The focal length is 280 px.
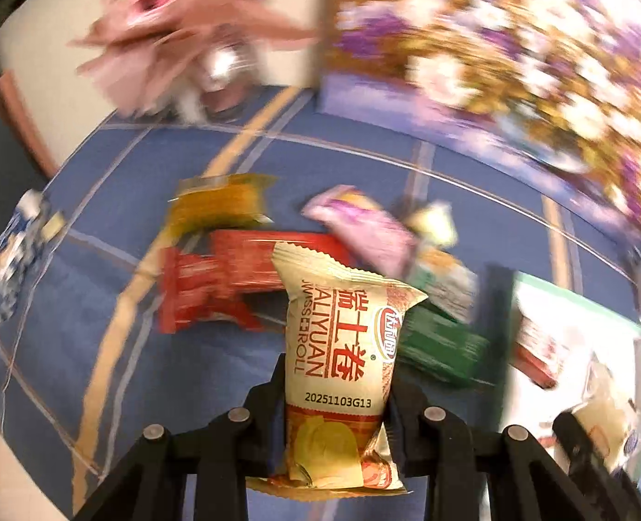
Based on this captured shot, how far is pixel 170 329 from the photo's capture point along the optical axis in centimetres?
17.3

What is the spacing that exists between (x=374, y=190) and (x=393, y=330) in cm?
23.3

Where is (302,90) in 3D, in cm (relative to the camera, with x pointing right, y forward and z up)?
(-3.4, 42.2, 29.2)

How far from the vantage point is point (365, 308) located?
9.1cm

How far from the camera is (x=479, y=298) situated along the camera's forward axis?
0.24m

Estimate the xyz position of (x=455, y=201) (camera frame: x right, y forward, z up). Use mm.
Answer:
(153, 296, 71)

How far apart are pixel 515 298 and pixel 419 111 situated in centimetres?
26.4

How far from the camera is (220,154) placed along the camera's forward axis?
1.091 ft

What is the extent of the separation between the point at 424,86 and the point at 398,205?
0.572 feet

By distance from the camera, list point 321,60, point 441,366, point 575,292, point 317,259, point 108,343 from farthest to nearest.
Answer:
point 321,60
point 575,292
point 108,343
point 441,366
point 317,259

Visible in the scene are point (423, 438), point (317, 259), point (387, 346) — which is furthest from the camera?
point (317, 259)

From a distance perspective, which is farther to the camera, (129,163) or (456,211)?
(129,163)

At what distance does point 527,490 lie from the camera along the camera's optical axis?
0.115 ft

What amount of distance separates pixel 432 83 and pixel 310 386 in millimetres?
366

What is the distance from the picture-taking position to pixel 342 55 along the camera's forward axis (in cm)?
30.2

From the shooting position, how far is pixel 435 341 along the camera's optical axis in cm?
19.2

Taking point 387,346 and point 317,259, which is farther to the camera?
point 317,259

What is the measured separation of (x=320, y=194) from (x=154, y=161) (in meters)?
0.25

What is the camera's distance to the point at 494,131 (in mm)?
296

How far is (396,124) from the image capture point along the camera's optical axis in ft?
1.15

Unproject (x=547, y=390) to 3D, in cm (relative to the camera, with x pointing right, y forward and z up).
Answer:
(21.7, 18.4, -11.8)

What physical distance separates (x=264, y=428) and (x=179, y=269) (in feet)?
0.52

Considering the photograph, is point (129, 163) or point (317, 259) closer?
point (317, 259)
